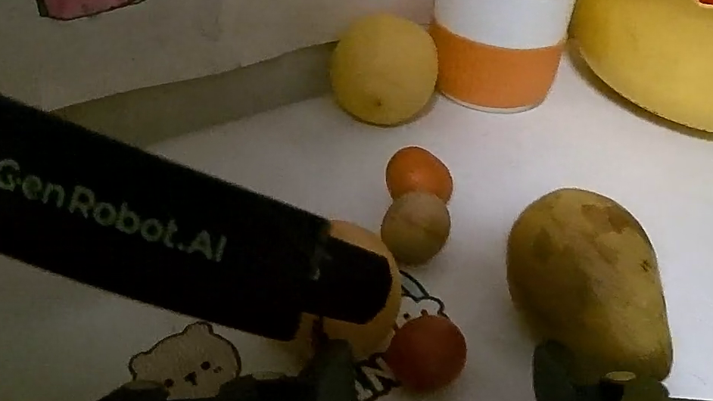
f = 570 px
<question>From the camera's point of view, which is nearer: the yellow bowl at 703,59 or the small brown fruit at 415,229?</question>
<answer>The small brown fruit.</answer>
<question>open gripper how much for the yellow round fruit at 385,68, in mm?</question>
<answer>56 millimeters.</answer>
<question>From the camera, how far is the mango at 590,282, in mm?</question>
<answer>171 millimeters.</answer>
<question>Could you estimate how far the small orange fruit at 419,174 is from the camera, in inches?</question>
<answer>9.2 inches.</answer>
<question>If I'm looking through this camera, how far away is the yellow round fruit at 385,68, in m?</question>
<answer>0.272 meters.</answer>
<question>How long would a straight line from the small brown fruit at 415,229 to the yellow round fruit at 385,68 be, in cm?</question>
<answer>10.0 centimeters.</answer>
